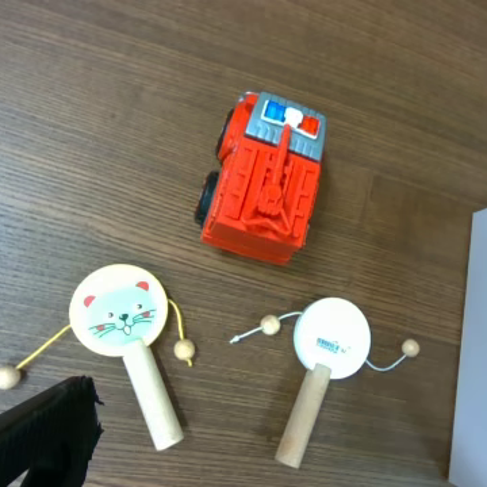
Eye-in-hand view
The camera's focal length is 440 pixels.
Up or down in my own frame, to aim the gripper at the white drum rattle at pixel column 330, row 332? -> Move the gripper down.
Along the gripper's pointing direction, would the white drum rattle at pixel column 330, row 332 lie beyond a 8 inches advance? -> No.
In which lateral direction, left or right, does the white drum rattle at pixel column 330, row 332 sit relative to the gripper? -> From what I can see, right.
